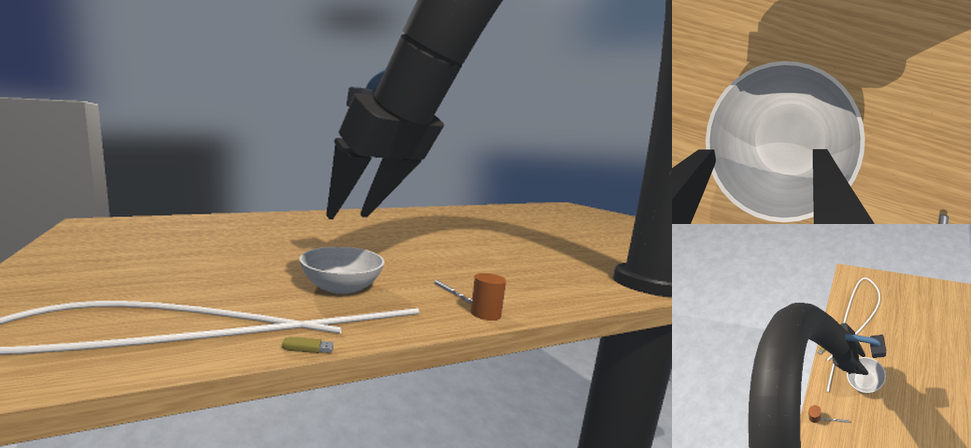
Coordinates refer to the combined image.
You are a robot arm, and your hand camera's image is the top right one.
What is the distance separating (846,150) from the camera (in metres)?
0.20

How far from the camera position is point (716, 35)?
0.24 meters

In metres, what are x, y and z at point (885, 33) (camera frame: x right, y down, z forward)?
(0.054, -0.068, 0.235)

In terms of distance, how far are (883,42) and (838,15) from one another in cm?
4.5

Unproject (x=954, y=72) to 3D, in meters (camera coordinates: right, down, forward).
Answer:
(0.110, -0.033, 0.230)

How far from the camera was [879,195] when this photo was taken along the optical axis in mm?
220

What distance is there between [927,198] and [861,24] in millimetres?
154

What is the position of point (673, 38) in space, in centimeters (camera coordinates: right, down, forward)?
(-13.4, -6.6, 23.7)

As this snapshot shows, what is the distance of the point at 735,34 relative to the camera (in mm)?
236

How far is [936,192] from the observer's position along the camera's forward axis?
0.22 m

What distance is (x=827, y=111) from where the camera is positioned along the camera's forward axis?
21.6cm

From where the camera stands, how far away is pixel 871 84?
23.0 cm

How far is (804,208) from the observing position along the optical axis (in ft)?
0.63

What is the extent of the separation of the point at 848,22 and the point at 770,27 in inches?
2.71

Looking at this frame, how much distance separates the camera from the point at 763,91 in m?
0.21
